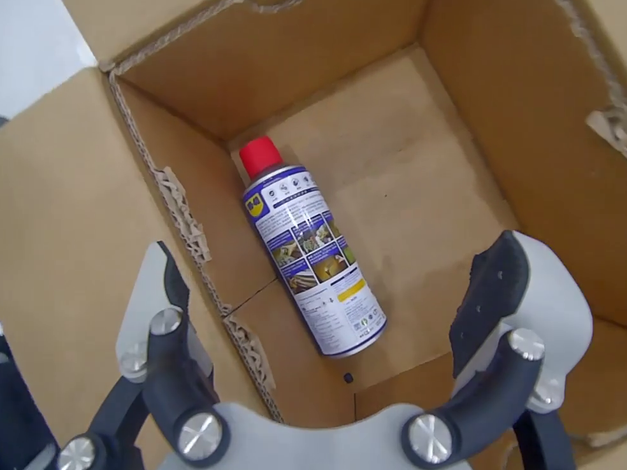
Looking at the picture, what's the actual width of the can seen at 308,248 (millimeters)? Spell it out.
Fifty-nine millimetres.
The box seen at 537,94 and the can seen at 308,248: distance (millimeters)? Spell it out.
One hundred eighty-seven millimetres.
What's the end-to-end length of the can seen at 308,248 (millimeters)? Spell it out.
One hundred ninety-three millimetres.
